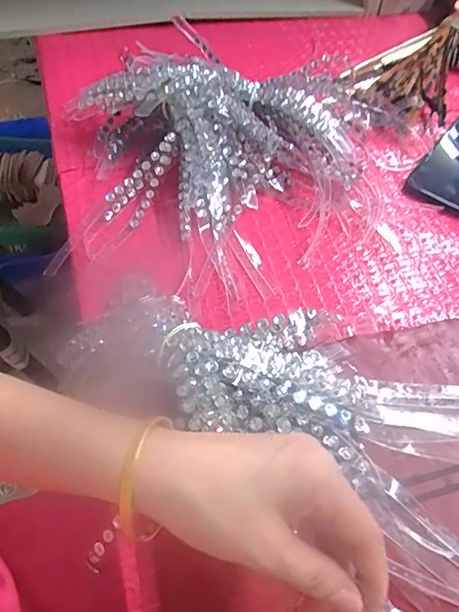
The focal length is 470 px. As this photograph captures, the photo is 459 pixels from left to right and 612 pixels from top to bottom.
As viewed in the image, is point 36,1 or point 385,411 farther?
point 36,1

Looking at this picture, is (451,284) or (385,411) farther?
(451,284)

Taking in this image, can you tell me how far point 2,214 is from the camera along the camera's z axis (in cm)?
130.3

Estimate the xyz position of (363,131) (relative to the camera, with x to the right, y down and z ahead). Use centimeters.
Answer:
(15.3, -19.8, 53.7)

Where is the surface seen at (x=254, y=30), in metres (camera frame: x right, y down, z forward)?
(0.036, -0.406, 0.696)

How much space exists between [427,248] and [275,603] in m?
0.34

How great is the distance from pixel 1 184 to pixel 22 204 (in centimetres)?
11.1

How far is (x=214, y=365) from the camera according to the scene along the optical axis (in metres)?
0.29

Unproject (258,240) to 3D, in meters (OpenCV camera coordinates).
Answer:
(0.028, -0.062, 0.450)

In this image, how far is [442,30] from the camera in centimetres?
58.0

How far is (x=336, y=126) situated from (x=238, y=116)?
0.10 metres

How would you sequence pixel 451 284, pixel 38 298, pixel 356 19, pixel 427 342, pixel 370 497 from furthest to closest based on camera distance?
1. pixel 38 298
2. pixel 356 19
3. pixel 451 284
4. pixel 427 342
5. pixel 370 497

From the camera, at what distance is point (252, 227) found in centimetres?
45.8

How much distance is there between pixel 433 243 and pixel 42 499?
0.45 meters

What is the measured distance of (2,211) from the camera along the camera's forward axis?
4.286 ft

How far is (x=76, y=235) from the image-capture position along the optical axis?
1.455 feet

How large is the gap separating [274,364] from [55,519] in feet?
0.91

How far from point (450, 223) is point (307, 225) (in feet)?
0.48

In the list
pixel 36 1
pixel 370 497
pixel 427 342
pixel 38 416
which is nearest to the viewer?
pixel 38 416

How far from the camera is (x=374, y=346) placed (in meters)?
0.36

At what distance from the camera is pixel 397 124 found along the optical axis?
54.2cm

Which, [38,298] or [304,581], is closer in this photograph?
[304,581]

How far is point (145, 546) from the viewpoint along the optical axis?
11.68 inches
